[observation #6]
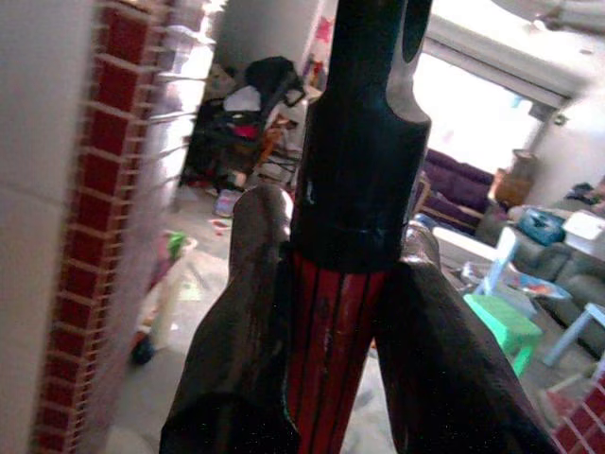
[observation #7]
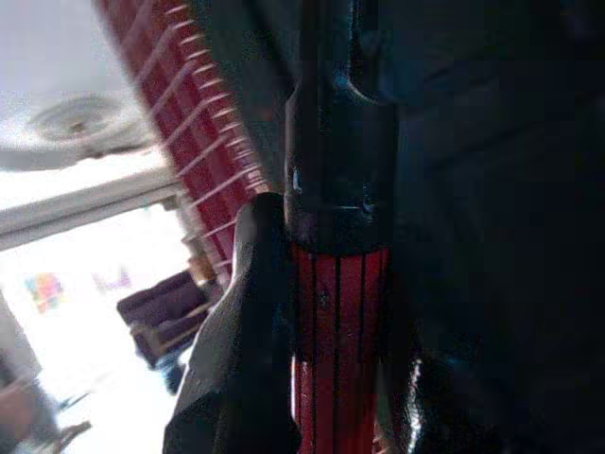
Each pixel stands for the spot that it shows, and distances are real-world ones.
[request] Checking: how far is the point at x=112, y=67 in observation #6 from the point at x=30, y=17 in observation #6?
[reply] 8.9 centimeters
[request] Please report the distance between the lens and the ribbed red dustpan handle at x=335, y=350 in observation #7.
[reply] 8.0 centimeters
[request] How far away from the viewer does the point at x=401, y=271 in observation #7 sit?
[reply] 7.9 centimeters
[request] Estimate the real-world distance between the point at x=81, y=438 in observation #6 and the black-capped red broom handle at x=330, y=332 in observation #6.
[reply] 70.9 centimeters
